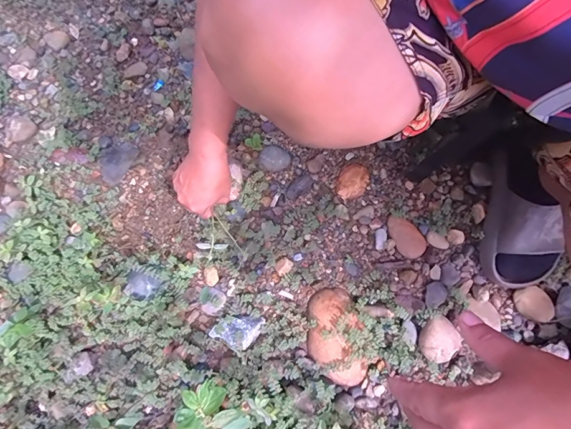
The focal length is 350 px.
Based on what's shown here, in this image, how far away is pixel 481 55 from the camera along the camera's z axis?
0.219m

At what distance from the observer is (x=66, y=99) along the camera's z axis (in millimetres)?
640

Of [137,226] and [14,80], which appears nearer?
[137,226]

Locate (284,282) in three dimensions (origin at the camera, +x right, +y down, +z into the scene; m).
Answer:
(-0.001, 0.105, 0.539)

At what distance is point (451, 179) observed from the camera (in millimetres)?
565

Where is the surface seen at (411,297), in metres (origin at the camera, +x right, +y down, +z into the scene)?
(0.190, 0.124, 0.525)

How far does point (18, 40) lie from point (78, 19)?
11.9cm

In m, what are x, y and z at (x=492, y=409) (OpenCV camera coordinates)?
(0.100, 0.094, 0.168)

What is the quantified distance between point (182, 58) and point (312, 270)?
0.454 meters

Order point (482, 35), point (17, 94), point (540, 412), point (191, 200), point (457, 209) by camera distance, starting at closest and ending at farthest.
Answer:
point (540, 412)
point (482, 35)
point (191, 200)
point (457, 209)
point (17, 94)

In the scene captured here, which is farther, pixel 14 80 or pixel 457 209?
pixel 14 80

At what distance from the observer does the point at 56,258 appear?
54.8cm

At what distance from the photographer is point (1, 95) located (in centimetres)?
63.1

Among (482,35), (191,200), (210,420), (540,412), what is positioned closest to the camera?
(540,412)

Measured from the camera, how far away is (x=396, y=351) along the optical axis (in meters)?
0.493

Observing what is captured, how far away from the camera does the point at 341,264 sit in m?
0.549

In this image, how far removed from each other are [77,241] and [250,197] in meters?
0.282

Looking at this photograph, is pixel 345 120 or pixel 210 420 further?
pixel 210 420

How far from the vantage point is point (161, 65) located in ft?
2.133

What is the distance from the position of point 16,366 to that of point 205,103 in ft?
1.524

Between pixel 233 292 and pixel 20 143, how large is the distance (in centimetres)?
45.7

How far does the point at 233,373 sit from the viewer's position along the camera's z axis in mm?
500

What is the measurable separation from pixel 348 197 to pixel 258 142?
17.5 cm
